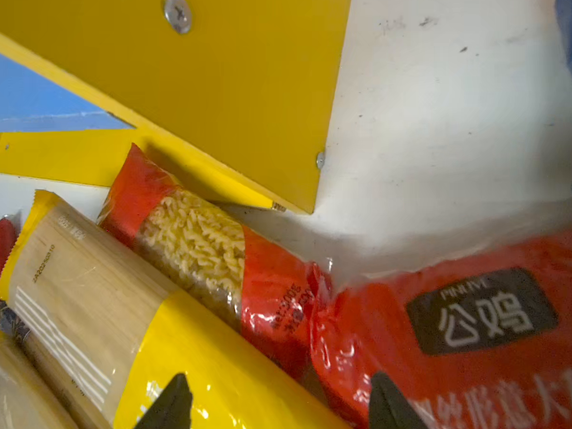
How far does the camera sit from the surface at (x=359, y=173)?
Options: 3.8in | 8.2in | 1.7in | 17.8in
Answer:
8.2in
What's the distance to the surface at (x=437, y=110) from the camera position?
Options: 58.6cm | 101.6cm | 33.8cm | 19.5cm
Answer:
19.5cm
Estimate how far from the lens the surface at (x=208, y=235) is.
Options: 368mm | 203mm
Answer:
203mm
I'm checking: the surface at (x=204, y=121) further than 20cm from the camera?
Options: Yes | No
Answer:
No
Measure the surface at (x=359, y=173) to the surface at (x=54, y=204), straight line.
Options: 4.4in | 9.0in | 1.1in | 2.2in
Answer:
9.0in
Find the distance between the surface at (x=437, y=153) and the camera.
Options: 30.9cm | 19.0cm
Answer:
19.0cm
